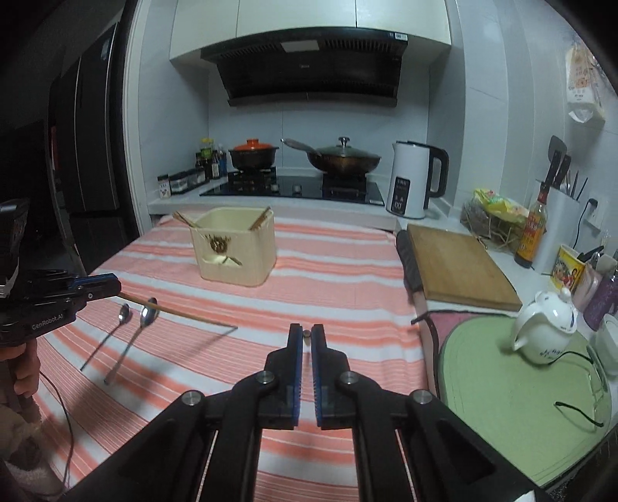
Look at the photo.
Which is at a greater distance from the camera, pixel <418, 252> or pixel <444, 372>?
Pixel <418, 252>
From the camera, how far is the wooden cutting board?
40.7 centimetres
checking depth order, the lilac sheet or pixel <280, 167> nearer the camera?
I can't tell, because I don't see any lilac sheet.
